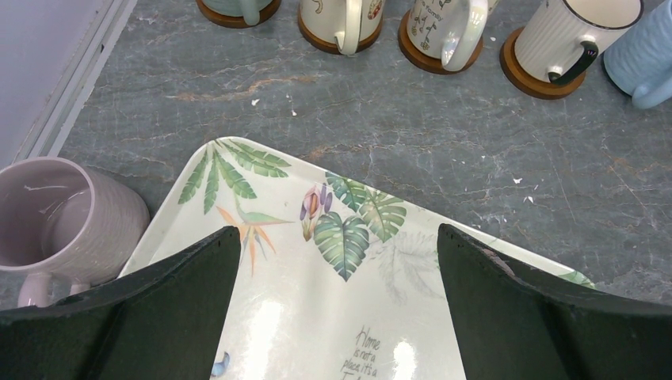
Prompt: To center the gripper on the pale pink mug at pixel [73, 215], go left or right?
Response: left

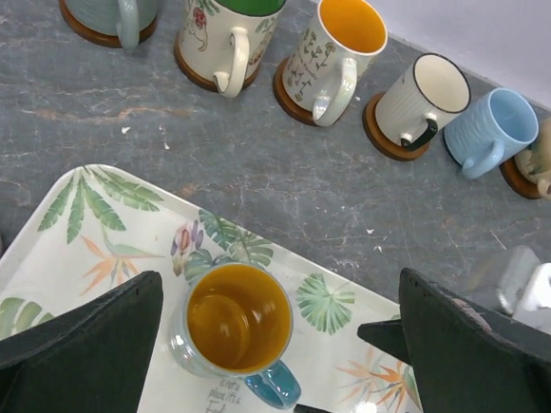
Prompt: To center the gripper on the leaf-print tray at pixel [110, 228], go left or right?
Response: left

